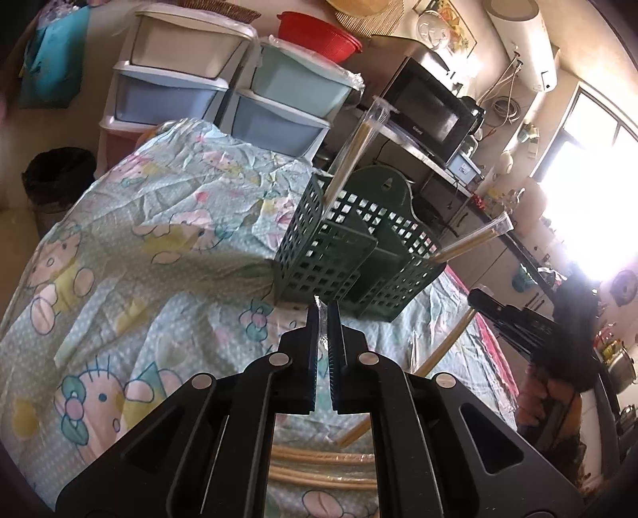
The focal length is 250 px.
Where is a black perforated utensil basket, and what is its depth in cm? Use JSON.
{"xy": [364, 256], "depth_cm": 23.0}
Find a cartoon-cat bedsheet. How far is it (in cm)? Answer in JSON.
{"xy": [149, 288], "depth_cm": 18.0}
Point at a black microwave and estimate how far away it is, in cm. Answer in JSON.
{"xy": [437, 117], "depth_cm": 73.6}
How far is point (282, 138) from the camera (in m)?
0.69
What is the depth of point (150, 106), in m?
0.44
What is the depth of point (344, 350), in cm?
8.2
